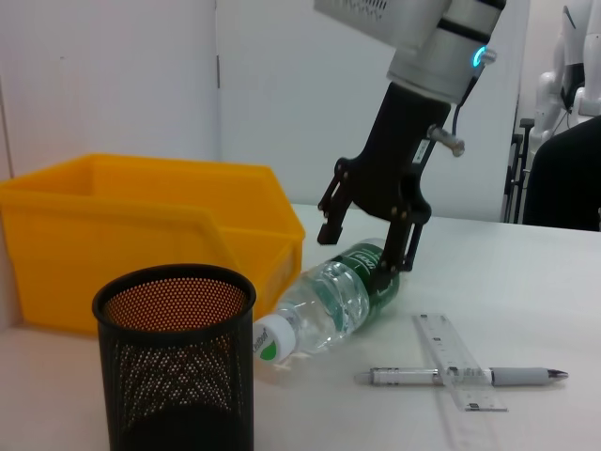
Q1. Report the depth value at pixel x=250, y=41. In centimetres, please. Number only.
A1. 78.1

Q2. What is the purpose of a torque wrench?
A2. A torque wrench is used to tighten a fastener to a specified torque.

Q3. From this vantage point, how far off is the bottle near x=329, y=304? In centimetres, please. Number only.
A3. 42.1

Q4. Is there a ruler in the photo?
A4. Yes, a transparent ruler is lying on the table.

Q5. Guess how far the pen holder near x=176, y=367 is from the lens. In centimetres, please. Number only.
A5. 26.2

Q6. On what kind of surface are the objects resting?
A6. A white tabletop.

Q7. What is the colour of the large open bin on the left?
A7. Yellow-orange.

Q8. The pen holder near x=176, y=367 and the bottle near x=329, y=304: distance? In centimetres, please. Number only.
A8. 17.8

